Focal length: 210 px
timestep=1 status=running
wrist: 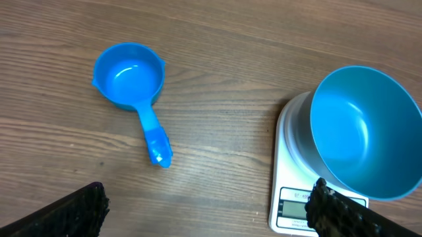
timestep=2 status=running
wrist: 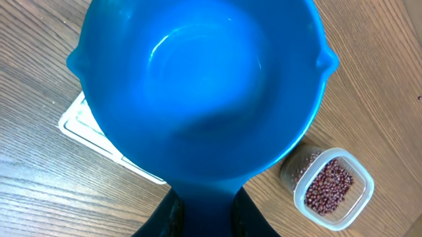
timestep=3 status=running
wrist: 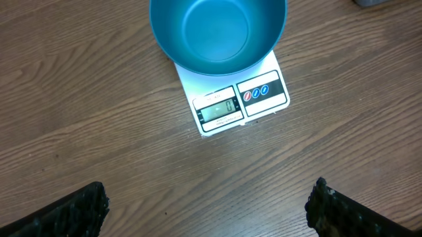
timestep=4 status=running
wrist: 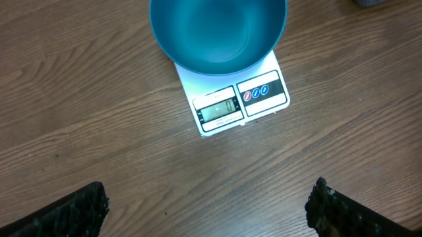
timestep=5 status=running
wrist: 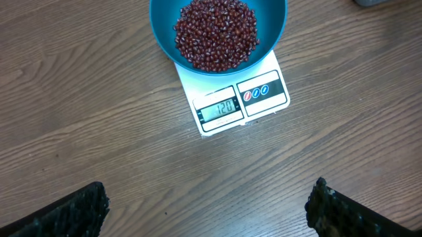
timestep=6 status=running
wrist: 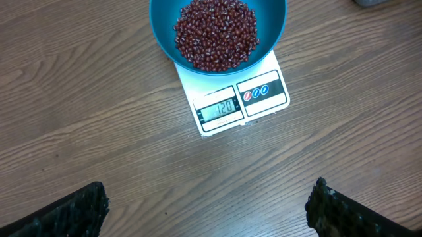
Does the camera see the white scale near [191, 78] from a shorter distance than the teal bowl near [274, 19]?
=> no
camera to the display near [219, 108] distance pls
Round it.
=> ~34 centimetres
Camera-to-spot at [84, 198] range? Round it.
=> ~8 centimetres
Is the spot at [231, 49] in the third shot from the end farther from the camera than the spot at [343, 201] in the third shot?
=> yes
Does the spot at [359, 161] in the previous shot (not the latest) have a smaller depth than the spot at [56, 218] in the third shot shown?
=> no
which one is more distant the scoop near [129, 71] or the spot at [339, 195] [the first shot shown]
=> the scoop near [129, 71]
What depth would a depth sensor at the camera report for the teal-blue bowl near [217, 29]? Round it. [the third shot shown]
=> ~33 centimetres
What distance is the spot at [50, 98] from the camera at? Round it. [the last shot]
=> ~36 centimetres
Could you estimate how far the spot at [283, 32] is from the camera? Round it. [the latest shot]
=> ~36 centimetres
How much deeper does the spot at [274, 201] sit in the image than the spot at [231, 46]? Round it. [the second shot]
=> ~29 centimetres
